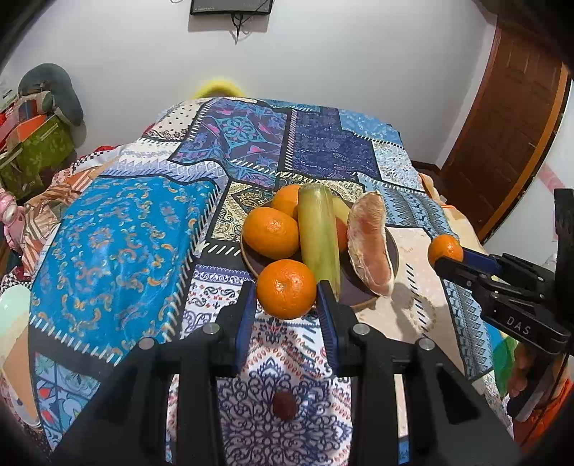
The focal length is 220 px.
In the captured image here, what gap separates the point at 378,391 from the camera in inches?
1.84

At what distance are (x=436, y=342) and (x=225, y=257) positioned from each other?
0.276 metres

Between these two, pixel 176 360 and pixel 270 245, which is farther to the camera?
pixel 270 245

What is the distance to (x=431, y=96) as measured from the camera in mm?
1239

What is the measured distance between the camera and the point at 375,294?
0.676 ft

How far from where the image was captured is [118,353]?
0.140 m

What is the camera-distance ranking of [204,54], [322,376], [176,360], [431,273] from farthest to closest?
[204,54]
[431,273]
[322,376]
[176,360]

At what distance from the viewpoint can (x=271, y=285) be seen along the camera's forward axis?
4.42 inches

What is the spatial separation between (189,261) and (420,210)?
39.2 centimetres

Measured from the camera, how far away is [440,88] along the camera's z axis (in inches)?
46.35

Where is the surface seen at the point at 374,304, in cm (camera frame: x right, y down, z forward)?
(9.6, 8.2, 22.3)

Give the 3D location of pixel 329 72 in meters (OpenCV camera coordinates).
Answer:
(0.248, -0.941, 1.050)

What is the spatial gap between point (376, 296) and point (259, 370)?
0.436ft

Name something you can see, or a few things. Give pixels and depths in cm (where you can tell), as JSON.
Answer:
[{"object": "peeled pomelo segment", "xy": [369, 244], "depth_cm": 21.1}, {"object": "dark plate", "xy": [393, 251]}, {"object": "wall screen", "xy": [231, 6]}, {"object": "patchwork blue cloth", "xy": [118, 233], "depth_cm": 18.8}, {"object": "orange", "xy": [286, 288], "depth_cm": 11.1}, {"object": "small dark-red fruit", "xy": [283, 405], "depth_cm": 13.8}]

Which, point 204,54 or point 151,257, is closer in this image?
point 151,257

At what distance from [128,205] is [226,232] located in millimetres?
132

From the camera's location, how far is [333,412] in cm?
14.3

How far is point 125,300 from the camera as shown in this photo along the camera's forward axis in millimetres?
164
